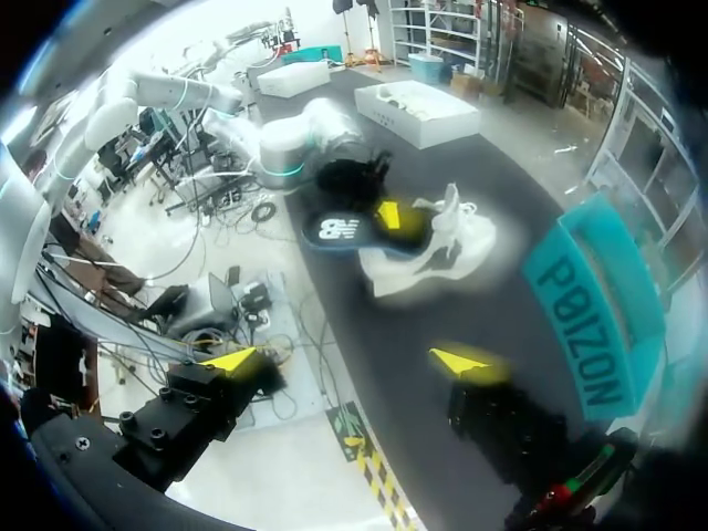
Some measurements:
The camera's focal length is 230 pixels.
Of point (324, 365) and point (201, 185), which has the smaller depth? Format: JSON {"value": "point (324, 365)"}
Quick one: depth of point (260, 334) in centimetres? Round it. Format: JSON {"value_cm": 106}
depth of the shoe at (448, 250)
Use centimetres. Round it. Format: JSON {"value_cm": 35}
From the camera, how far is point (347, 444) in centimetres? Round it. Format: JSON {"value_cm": 86}
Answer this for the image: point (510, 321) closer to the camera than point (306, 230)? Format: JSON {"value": false}
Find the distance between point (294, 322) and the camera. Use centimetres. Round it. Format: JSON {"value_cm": 110}
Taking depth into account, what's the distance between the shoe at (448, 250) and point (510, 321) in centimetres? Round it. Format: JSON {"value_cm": 19}
